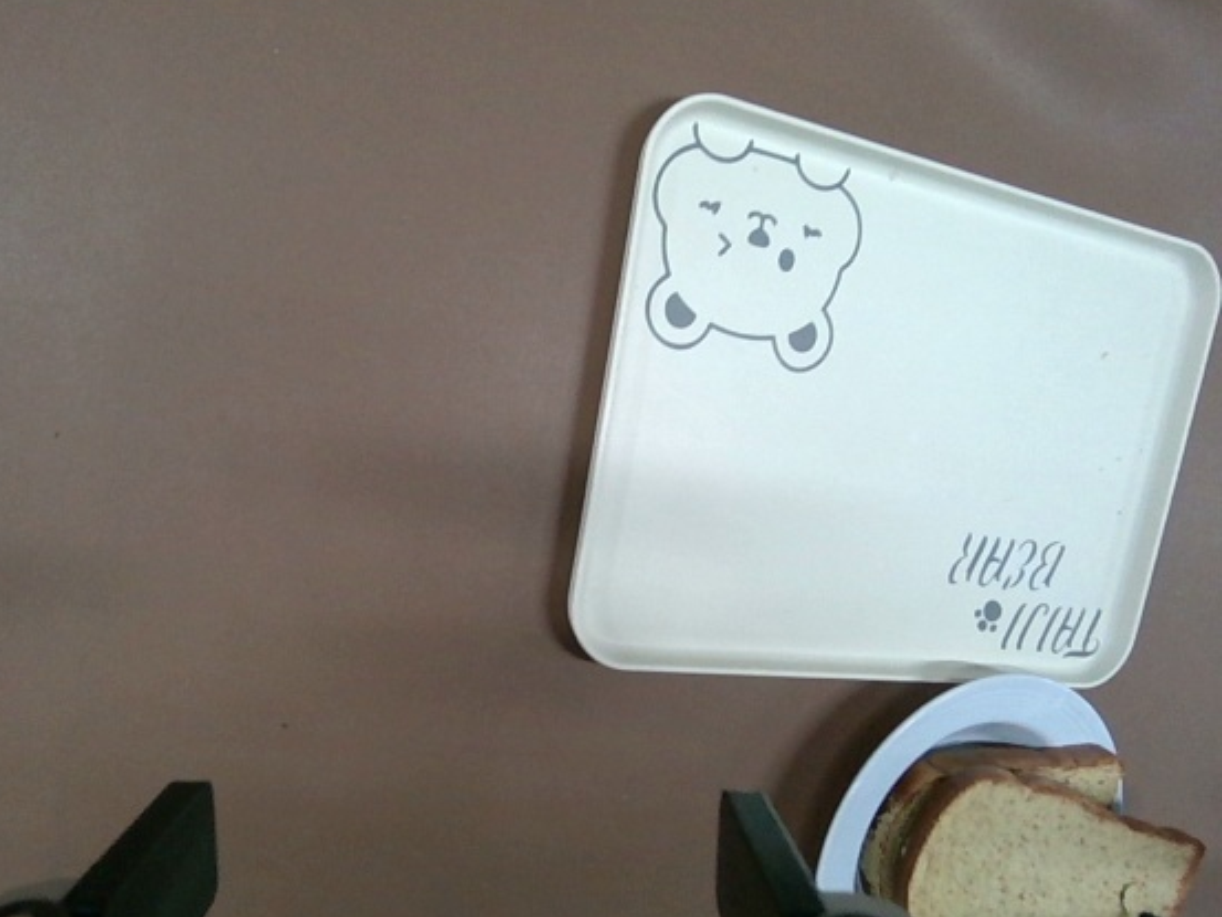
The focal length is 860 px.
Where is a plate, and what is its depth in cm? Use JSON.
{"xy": [1013, 710], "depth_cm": 47.2}
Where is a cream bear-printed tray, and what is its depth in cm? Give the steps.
Position in the image: (900, 385)
Opposite edges: (857, 677), (940, 166)
Size in the image = sqrt((940 - 857)^2 + (677 - 166)^2) = 518 px
Physical size ≈ 26.8 cm
Distance from the camera = focal length * physical size / size in the image = 860 * 26.8 / 518 = 44.5 cm
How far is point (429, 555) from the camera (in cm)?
38.3
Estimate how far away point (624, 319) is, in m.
0.391
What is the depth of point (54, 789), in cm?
34.9
